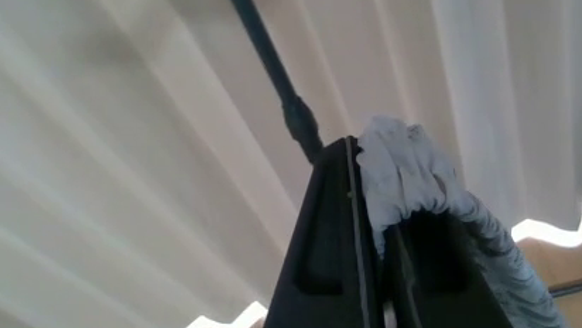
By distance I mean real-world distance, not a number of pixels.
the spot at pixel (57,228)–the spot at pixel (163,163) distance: 294 millimeters
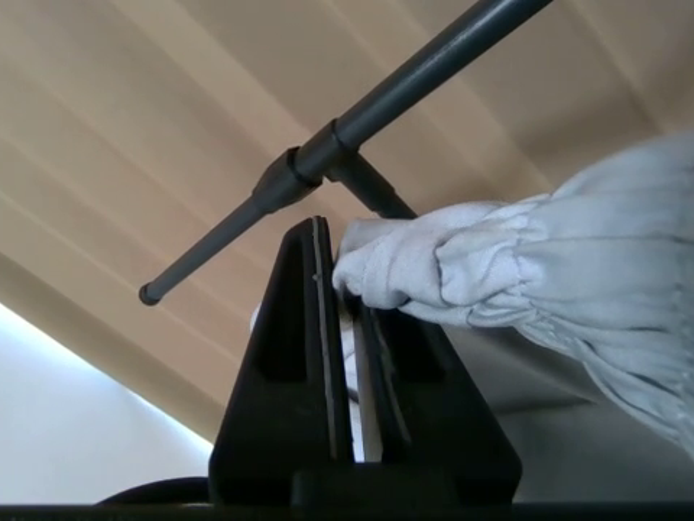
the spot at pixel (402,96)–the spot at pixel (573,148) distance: 275 millimeters
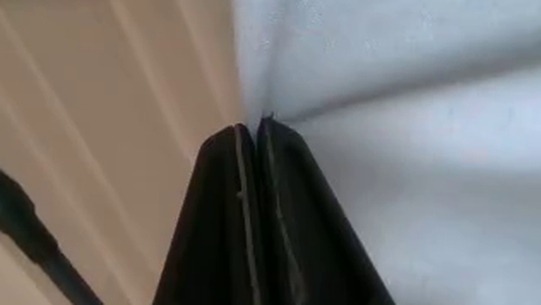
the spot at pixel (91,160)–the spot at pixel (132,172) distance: 55 millimeters
